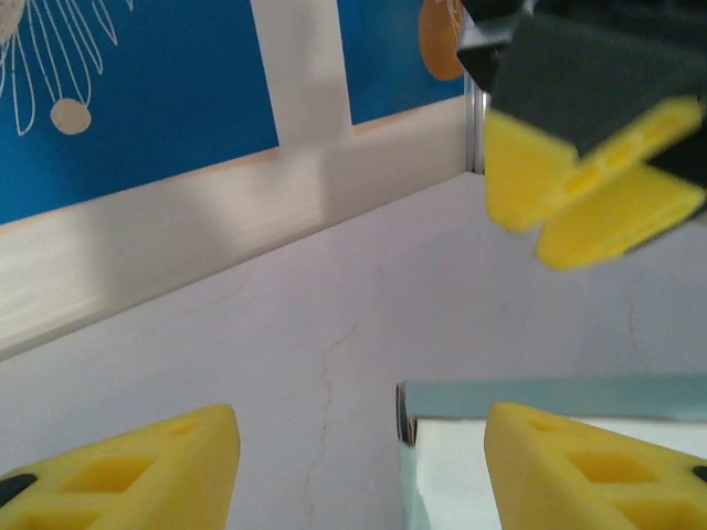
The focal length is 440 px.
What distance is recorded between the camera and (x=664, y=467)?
63mm

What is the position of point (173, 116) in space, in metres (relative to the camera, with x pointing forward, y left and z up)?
(0.506, 0.211, 0.173)

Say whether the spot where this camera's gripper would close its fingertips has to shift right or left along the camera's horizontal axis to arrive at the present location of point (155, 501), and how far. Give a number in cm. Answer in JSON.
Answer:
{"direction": "left", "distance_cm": 2.9}

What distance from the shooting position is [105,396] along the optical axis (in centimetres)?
38.5

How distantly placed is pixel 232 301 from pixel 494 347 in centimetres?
28.9

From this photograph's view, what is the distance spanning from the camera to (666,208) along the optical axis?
0.554 ft

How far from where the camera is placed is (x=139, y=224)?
1.709ft

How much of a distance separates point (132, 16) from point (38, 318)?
13.67 inches

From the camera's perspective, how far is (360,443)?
0.311m

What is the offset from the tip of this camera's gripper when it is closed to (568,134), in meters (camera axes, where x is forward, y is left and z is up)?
(0.028, -0.059, 0.072)

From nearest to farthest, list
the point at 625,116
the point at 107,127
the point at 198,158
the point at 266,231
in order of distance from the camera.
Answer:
the point at 625,116 → the point at 107,127 → the point at 198,158 → the point at 266,231

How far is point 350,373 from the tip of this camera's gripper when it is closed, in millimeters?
287

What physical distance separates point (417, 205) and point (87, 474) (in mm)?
640

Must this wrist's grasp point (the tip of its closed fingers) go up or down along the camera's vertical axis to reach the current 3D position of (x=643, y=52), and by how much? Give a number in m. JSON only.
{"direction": "up", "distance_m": 0.091}

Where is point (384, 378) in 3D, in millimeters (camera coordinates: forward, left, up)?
(364, -26, -96)

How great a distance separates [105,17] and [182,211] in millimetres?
218

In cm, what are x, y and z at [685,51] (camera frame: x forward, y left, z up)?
(10.8, -8.3, 5.3)

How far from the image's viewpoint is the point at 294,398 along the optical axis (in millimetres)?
358

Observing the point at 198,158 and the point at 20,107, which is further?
the point at 198,158

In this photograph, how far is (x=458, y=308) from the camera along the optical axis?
17.22 inches

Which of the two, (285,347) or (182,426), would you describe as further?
(285,347)

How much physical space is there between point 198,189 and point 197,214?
3.3 centimetres

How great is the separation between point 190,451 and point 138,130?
1.655 feet

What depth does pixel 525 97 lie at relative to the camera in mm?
132

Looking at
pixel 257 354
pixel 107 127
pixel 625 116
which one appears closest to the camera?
pixel 625 116

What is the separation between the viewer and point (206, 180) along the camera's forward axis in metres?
0.551

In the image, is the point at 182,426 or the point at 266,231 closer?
the point at 182,426
